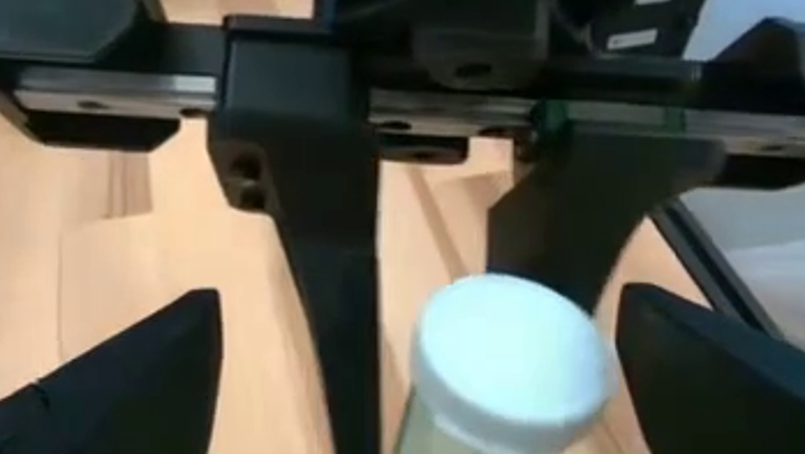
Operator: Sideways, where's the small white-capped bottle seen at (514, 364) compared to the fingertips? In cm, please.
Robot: Right by 1.1cm
